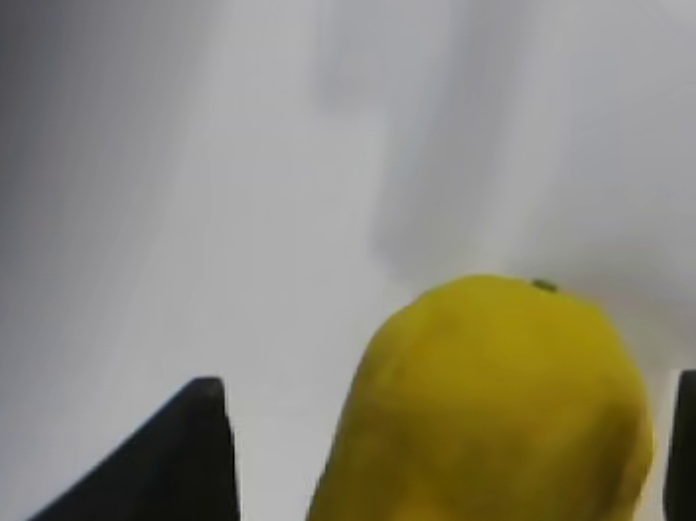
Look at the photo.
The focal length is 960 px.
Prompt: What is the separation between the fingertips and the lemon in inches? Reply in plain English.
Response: It's 0.3 in.

